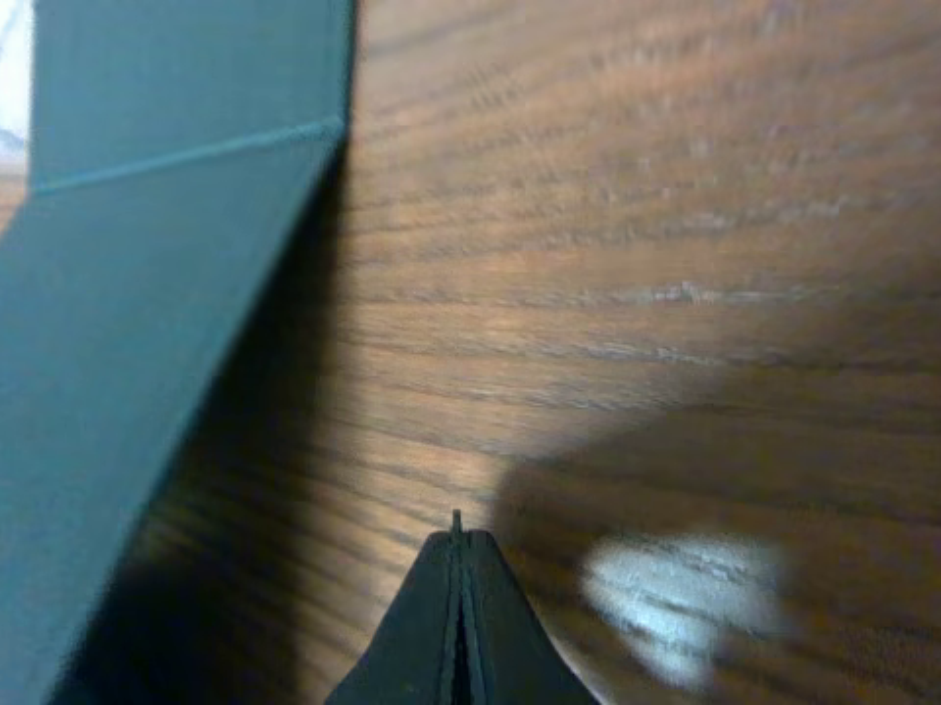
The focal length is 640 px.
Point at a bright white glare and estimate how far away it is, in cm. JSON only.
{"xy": [679, 588], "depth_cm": 8.2}
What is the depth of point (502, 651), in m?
0.06
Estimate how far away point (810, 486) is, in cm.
7.2
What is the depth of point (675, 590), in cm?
8.2
